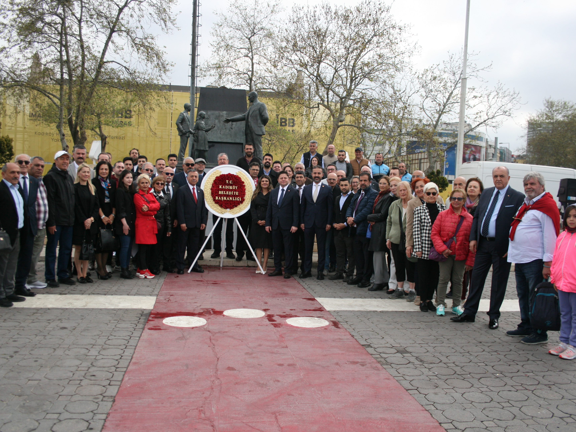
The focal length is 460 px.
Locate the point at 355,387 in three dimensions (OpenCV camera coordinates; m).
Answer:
(0.57, 1.47, 3.94)

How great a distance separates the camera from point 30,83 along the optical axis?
2314 centimetres

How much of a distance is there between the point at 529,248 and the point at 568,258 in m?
0.63

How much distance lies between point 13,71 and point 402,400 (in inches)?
1015

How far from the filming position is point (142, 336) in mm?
5059

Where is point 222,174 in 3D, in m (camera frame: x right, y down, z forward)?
(-1.31, -0.84, 9.25)

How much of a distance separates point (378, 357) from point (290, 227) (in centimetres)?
463

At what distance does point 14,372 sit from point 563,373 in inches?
201

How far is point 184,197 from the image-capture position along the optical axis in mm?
8970

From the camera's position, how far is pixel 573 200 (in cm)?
684

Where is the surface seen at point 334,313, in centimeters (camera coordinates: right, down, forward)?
(66, 137, 647)

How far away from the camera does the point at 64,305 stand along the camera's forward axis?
6.21 metres

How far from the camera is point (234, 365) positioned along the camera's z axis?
432 cm

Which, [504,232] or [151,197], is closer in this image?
[504,232]

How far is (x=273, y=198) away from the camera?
9.17m

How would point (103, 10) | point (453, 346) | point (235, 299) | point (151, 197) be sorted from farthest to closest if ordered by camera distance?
point (103, 10) → point (151, 197) → point (235, 299) → point (453, 346)

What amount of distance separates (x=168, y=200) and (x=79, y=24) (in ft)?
63.1

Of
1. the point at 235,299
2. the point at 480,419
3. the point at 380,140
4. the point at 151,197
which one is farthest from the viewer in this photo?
the point at 380,140

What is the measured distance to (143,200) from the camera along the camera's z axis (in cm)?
831

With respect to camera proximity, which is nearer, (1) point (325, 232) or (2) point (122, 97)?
(1) point (325, 232)

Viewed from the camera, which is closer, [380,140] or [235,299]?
[235,299]

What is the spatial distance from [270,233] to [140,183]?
2721 mm

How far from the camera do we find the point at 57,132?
42.4m
